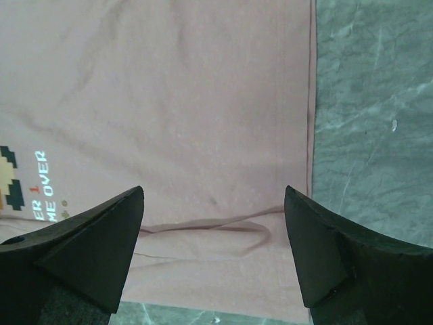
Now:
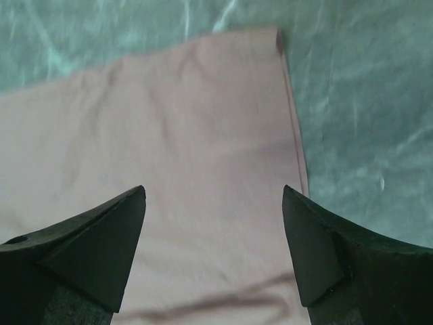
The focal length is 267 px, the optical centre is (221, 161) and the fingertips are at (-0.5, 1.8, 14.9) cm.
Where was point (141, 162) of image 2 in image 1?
[153, 71]
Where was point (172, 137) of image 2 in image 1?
[186, 48]
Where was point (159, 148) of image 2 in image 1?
[172, 58]
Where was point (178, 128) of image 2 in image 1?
[193, 39]
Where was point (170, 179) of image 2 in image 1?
[177, 92]
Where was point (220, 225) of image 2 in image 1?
[219, 148]
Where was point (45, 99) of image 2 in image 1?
out of view
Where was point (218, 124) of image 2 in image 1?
[234, 39]
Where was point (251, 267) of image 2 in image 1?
[242, 197]
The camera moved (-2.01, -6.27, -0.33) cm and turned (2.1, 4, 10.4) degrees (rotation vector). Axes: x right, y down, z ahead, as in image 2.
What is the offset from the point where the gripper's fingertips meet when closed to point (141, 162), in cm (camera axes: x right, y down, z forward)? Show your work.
Match in image 1: (153, 71)
Lens distortion: small
Without the rotation = (153, 71) rotated by (-2.1, -4, -10.4) degrees = (119, 95)
Disparity in y = 95 − 162 = -67 px
Pixels from centre = 95 − 161 = -66 px
Depth = (focal length × move down − pixels from centre × move ahead) ÷ disparity = (267 × (-6.27) − (-66) × (-0.33)) ÷ (-67) = (-1674.09 − 21.78) ÷ (-67) = -1695.87 ÷ (-67) = 25.3 cm
Right of the camera = (x − centre x) × depth ÷ focal length = (141 − 221) × 25.3 ÷ 267 = -7.6 cm
Down from the camera = (y − centre y) × depth ÷ focal length = (162 − 161) × 25.3 ÷ 267 = 0.1 cm
From the fingertips = (right, down, depth) − fingertips = (-7.6, 0.1, 25.3) − (-0.5, 1.8, 14.9) = (-7.1, -1.7, 10.4) cm
Would the fingertips close on that exact spot? no
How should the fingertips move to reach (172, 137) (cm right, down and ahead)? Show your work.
Match in image 1: (186, 48)
Lens distortion: small
Without the rotation = (186, 48) rotated by (-2.1, -4, -10.4) degrees = (149, 68)
Disparity in y = 68 − 137 = -69 px
Pixels from centre = 68 − 161 = -93 px
Depth = (focal length × move down − pixels from centre × move ahead) ÷ disparity = (267 × (-6.27) − (-93) × (-0.33)) ÷ (-69) = (-1674.09 − 30.69) ÷ (-69) = -1704.78 ÷ (-69) = 24.7 cm
Right of the camera = (x − centre x) × depth ÷ focal length = (172 − 221) × 24.7 ÷ 267 = -4.5 cm
Down from the camera = (y − centre y) × depth ÷ focal length = (137 − 161) × 24.7 ÷ 267 = -2.2 cm
From the fingertips = (right, down, depth) − fingertips = (-4.5, -2.2, 24.7) − (-0.5, 1.8, 14.9) = (-4.0, -4.0, 9.8) cm
Would the fingertips close on that exact spot? no
